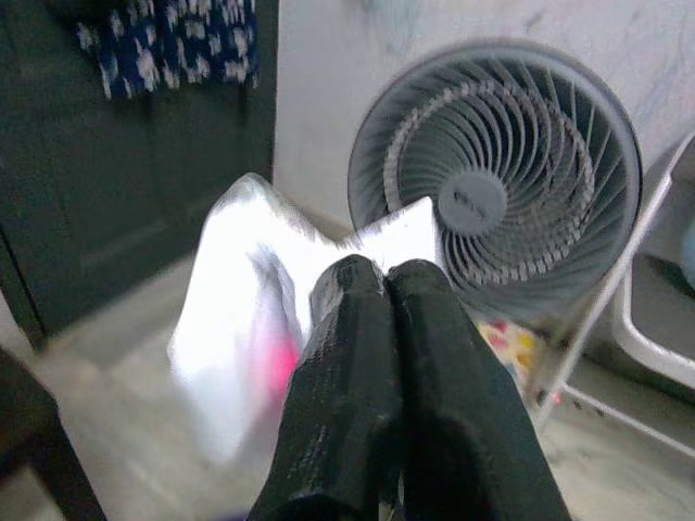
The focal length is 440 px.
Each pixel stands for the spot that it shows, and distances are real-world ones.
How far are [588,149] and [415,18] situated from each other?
805 mm

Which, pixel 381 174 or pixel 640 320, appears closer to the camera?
pixel 381 174

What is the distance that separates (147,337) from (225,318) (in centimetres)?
102.3

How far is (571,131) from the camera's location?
0.365m

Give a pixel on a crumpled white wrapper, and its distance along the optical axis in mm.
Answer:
(240, 315), 115 mm

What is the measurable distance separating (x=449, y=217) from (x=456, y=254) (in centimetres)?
4.3

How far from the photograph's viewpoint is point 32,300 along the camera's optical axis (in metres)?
0.906

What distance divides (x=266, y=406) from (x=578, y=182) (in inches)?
14.10

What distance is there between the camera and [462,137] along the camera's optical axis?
1.310ft

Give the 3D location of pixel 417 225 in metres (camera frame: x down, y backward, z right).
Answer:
(-0.009, -0.121, 0.019)

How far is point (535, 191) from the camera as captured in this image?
0.392 metres

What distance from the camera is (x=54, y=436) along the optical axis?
0.469m

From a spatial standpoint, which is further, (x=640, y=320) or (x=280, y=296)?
(x=640, y=320)

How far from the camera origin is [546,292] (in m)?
0.417

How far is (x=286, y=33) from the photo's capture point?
47.40 inches

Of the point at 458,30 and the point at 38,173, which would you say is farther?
the point at 458,30

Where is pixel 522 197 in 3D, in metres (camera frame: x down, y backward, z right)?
(-0.054, -0.396, 0.158)

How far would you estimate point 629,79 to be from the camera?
87.4 cm
